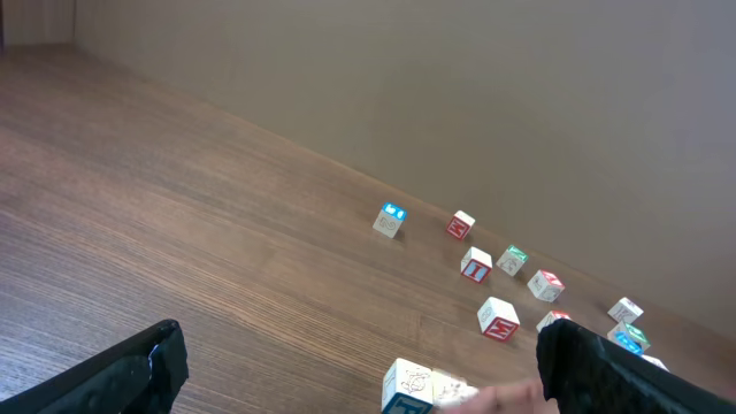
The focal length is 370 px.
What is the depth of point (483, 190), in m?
0.62
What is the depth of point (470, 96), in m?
0.55
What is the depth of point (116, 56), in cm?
59.5
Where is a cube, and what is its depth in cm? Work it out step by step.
Pixel: (497, 314)
Edges: (478, 311), (517, 327)
Apparent size = √((517 − 478)² + (327 − 311)²) = 42 px
Real size ≈ 4.4 cm
Distance = focal length × real size ÷ apparent size = 370 × 4.4 ÷ 42 = 38.8 cm
